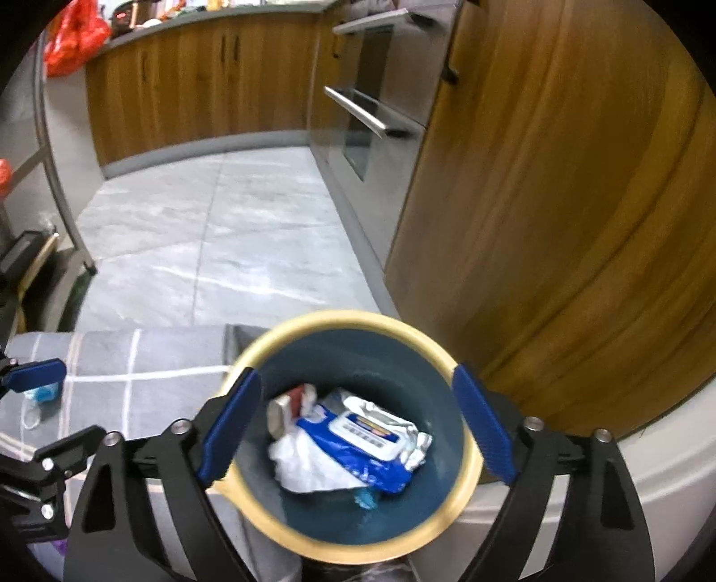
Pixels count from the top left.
1. Depth estimate for the spot at (364, 356), please. No need to be exact.
about 0.33 m
2. What's the depth of the spot at (382, 181) in this frame? No need to be exact.
about 0.52 m
3. How far from the spot at (240, 286) is the blue bin at (452, 506)? No need to be exact.
about 0.63 m
4. Estimate the camera's range to the blue bin at (452, 506). No need to be exact.
about 0.18 m
5. So how far away from us is the spot at (343, 442) in this picture? No need to be exact.
about 0.31 m
